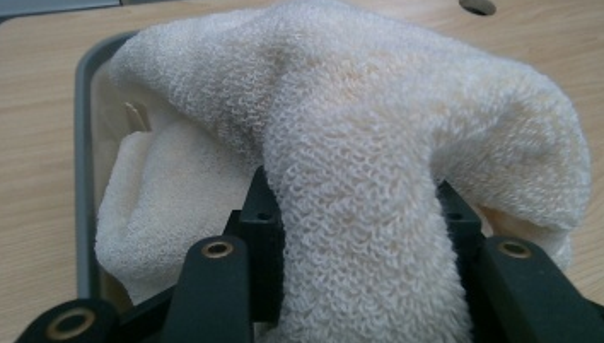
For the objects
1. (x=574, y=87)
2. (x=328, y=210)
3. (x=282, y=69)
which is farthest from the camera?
(x=574, y=87)

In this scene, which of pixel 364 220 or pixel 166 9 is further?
pixel 166 9

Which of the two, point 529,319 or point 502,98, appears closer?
point 529,319

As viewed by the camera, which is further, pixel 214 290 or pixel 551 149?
pixel 551 149

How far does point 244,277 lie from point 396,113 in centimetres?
4.7

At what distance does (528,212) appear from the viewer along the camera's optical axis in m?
0.097

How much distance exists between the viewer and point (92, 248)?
0.544ft

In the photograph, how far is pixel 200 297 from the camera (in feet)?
0.197

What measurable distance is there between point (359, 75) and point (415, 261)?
45 mm

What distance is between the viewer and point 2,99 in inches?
12.45

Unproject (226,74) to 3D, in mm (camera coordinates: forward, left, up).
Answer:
(110, 23, 29)

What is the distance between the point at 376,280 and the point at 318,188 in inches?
0.86

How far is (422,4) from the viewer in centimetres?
45.9

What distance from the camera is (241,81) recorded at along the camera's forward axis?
106 millimetres

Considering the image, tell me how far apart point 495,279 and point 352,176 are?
32 mm

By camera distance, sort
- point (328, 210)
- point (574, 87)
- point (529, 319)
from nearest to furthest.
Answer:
point (529, 319) < point (328, 210) < point (574, 87)

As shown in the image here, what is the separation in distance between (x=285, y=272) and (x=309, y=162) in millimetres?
24

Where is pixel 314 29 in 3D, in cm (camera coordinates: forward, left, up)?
(10.0, -0.3, 3.8)

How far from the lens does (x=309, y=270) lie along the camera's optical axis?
7.4 centimetres

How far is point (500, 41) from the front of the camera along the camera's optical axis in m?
0.427

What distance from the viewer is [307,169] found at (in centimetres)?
8.0

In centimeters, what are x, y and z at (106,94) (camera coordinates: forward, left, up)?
(24.4, 13.0, 5.1)

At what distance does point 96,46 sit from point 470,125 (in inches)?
9.24
